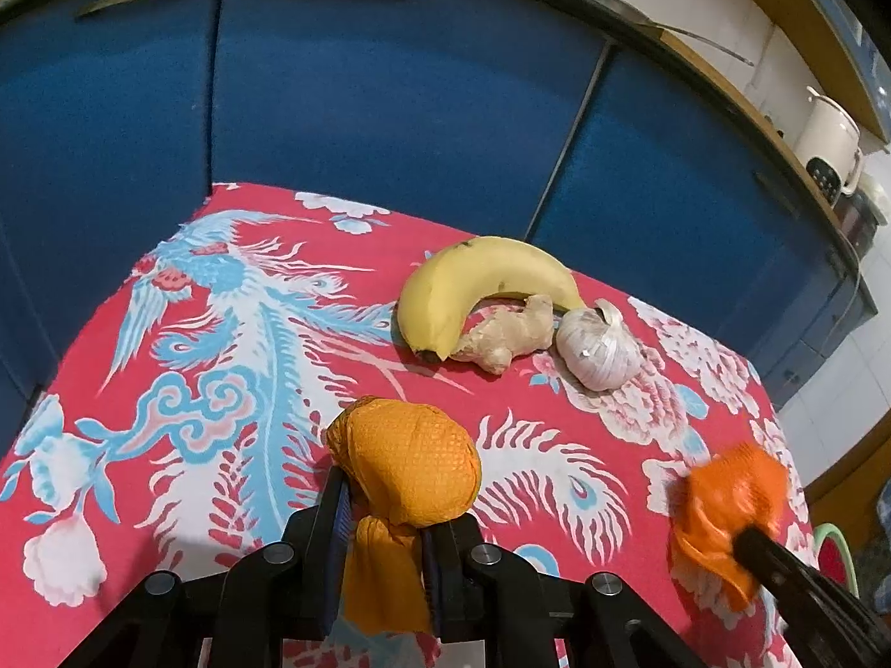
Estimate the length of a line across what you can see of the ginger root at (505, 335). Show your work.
Physical size ~ 2.5 cm
Edge pixels: (493, 313), (516, 356)
Apparent size = sqrt((516 - 493)**2 + (356 - 313)**2) = 49 px
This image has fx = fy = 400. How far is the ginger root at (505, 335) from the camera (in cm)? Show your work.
Distance from the camera = focal length * physical size / apparent size = 400 * 2.5 / 49 = 20.4 cm
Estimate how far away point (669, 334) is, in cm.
28.1
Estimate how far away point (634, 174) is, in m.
0.355
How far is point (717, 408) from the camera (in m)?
0.234
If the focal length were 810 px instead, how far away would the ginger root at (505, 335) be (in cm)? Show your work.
Distance from the camera = focal length * physical size / apparent size = 810 * 2.5 / 49 = 41.3 cm
